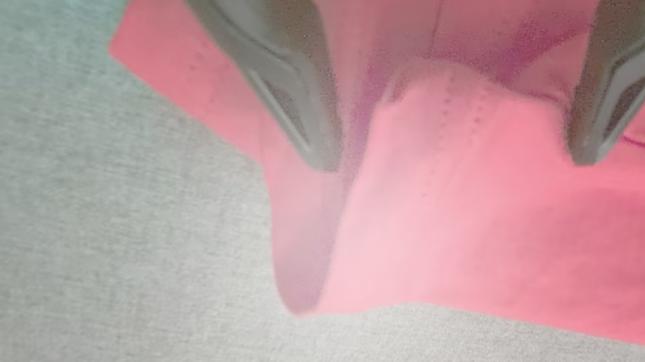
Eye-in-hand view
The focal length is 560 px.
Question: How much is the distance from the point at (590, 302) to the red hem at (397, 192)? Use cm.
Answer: 5.9

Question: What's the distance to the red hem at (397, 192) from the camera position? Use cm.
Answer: 10.3

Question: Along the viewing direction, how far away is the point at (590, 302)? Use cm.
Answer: 12.3

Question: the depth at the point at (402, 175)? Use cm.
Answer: 10.1

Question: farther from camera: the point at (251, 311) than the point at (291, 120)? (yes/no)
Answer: yes

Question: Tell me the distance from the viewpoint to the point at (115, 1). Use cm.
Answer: 11.8

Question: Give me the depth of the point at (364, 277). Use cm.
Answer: 11.5

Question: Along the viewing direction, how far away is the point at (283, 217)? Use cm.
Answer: 12.1

